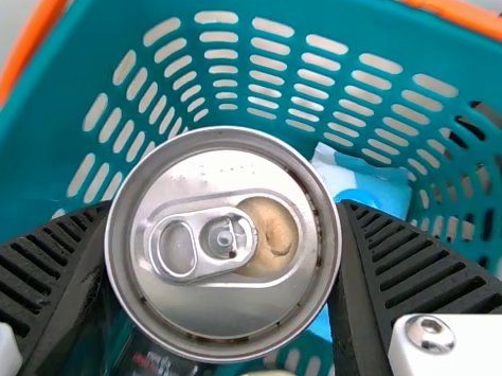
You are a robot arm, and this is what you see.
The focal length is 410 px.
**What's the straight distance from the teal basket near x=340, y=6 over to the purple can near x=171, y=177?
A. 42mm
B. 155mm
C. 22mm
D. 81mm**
B.

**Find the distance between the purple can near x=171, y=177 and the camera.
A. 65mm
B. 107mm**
B.

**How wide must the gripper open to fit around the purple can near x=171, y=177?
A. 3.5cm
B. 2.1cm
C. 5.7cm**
C.

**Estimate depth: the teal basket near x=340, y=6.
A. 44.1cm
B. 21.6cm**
B.

